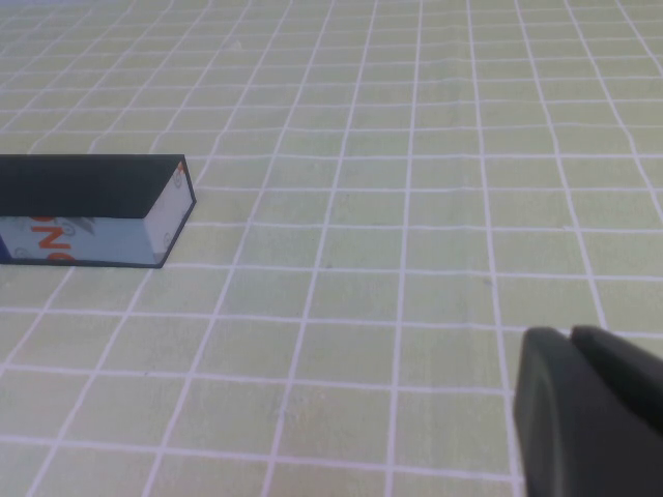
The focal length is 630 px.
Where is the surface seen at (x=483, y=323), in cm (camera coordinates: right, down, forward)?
(8.1, 3.3, 33.3)

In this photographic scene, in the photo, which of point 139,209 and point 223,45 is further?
point 223,45

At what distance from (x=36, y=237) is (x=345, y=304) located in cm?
18.7

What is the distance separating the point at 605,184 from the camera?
0.421m

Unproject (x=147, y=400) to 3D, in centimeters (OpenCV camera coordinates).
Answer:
(-8.9, 6.8, 31.0)

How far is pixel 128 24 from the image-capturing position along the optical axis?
758 millimetres

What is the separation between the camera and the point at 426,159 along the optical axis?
465mm

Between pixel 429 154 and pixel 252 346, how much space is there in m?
0.219

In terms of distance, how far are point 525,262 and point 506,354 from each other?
7.5 cm

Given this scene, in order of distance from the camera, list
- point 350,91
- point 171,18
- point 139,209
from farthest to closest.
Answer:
point 171,18, point 350,91, point 139,209

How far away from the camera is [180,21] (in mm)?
750

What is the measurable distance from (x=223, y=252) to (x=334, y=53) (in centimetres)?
32.6

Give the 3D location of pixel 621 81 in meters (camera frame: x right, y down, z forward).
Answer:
(0.247, -0.153, 0.537)

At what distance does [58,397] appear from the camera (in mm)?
316

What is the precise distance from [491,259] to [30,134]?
1.357ft

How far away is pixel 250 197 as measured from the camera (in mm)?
447

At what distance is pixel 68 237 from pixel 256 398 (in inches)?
6.11

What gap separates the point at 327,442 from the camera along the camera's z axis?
28.4 cm

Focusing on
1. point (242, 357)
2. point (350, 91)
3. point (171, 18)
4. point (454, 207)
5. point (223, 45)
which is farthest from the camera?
point (171, 18)

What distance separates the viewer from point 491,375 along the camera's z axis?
30.6 centimetres

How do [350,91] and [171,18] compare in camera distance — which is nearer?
[350,91]

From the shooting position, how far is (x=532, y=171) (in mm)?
442

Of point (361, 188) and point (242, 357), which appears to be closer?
point (242, 357)
